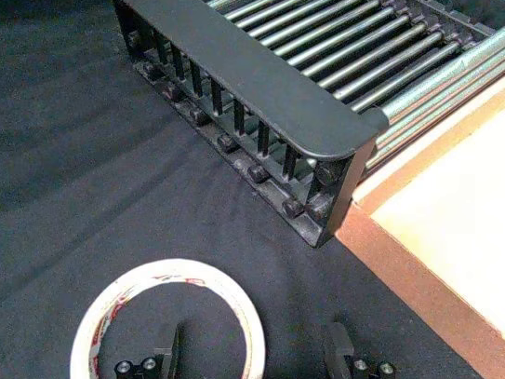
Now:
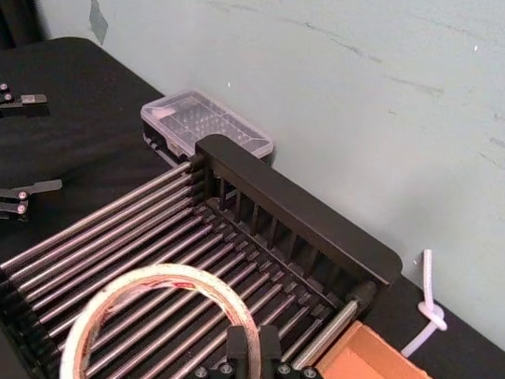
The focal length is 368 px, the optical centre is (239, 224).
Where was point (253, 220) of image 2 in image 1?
out of view
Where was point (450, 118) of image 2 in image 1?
out of view
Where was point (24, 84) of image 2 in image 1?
out of view
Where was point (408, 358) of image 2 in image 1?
out of view
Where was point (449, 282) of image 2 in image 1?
out of view
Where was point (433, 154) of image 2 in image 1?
out of view
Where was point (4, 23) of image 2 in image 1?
out of view
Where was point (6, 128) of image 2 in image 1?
out of view
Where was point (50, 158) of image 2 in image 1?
out of view
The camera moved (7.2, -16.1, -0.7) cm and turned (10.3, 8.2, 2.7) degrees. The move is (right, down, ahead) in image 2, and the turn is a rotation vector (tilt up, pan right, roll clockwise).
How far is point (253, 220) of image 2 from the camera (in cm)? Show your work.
Same point in image 1: out of view, so can't triangulate
Depth: about 35.3 cm
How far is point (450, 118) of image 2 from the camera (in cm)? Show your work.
Same point in image 1: out of view, so can't triangulate
Depth: about 27.4 cm
